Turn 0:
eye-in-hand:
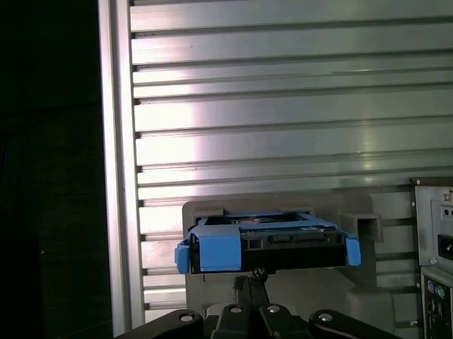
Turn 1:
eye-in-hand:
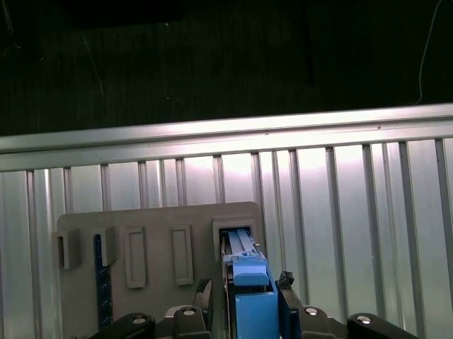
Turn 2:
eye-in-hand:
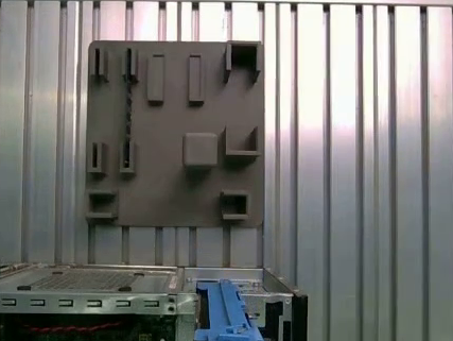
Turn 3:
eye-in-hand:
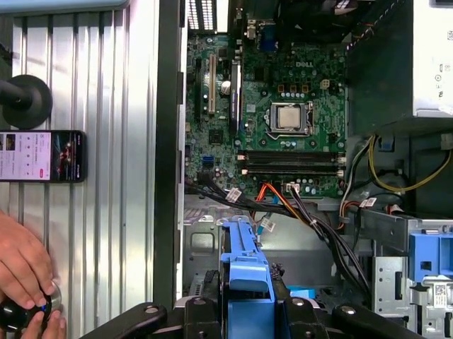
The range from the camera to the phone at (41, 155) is 418 mm.
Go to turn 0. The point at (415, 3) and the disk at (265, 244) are 355 mm apart.
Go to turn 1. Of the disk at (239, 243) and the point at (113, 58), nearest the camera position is the disk at (239, 243).
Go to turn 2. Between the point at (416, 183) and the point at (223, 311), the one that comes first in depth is the point at (223, 311).
